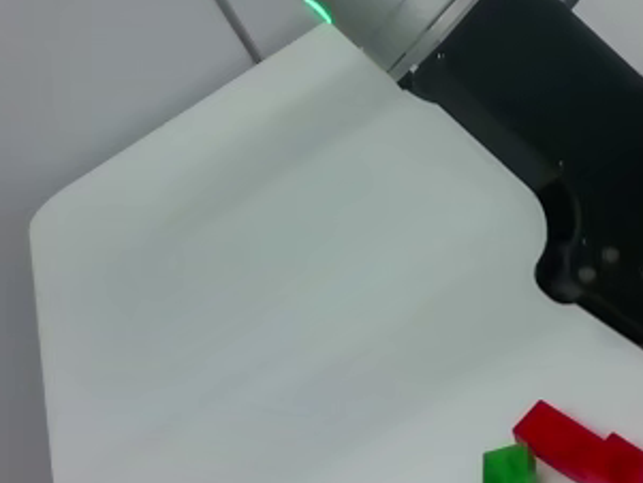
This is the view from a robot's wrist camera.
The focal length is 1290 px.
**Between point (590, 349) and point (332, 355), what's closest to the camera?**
Point (590, 349).

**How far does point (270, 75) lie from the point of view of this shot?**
0.801 m.

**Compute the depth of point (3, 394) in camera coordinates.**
0.911 m.

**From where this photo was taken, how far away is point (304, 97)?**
0.755 m.

